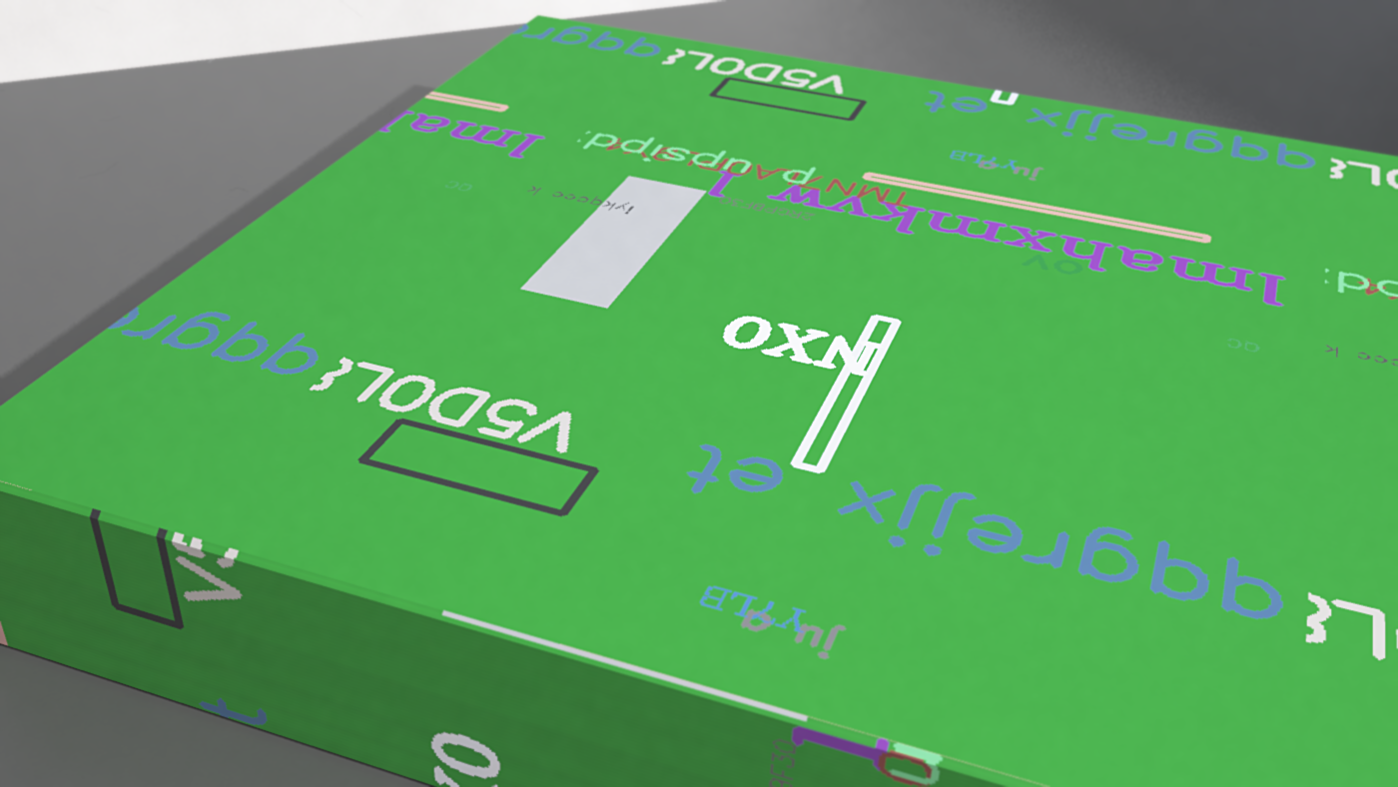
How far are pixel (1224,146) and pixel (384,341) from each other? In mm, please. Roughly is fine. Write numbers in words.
One hundred sixty-three millimetres
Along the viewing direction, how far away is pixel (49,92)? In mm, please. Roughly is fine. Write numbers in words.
Three hundred sixty-one millimetres
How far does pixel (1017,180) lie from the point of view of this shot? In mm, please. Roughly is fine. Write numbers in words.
Two hundred sixty-seven millimetres
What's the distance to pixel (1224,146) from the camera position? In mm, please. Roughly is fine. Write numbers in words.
Two hundred eighty-two millimetres
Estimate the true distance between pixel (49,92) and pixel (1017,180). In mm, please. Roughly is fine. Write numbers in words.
Two hundred thirty-six millimetres
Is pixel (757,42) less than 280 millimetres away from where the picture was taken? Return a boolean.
False
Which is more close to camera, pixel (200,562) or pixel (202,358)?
Pixel (200,562)
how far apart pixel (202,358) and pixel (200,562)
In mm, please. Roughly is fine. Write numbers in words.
Forty-two millimetres
